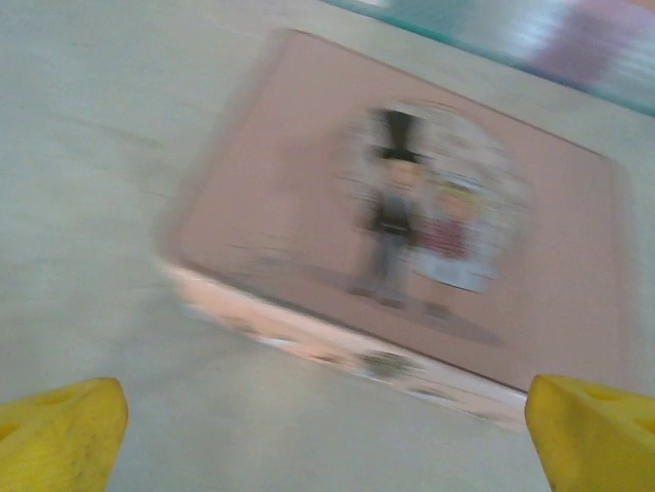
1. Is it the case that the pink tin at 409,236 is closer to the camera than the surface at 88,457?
Nope
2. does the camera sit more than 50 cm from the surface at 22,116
Nope
